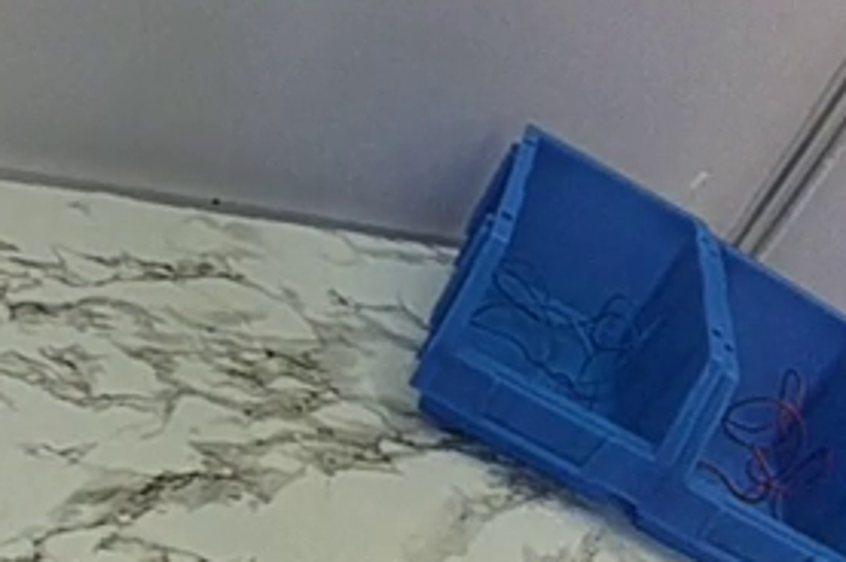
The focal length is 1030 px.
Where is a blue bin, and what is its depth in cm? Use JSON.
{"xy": [581, 343], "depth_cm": 72.3}
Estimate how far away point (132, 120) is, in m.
0.642
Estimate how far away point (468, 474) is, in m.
0.563
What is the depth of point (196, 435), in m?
0.495
